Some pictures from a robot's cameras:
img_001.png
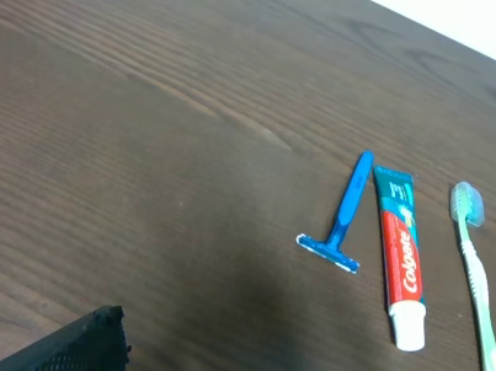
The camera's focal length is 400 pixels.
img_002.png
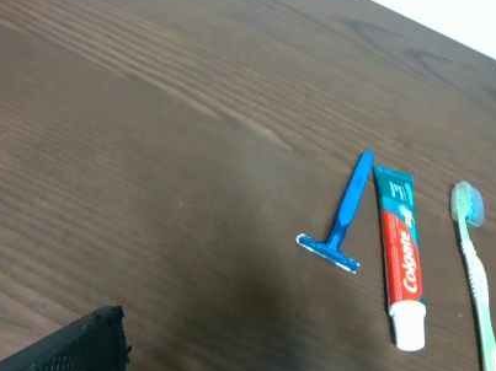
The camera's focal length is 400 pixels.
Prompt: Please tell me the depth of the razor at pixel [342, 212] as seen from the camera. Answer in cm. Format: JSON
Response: {"result_cm": 27.9}

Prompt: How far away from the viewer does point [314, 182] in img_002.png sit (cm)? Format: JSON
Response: {"result_cm": 29.9}

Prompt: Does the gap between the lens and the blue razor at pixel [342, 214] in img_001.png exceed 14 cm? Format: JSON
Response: {"result": true}

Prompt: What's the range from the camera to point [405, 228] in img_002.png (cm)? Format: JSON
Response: {"result_cm": 26.8}

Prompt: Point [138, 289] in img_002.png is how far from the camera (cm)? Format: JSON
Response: {"result_cm": 22.3}

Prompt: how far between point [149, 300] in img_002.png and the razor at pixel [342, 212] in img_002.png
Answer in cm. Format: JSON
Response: {"result_cm": 13.8}

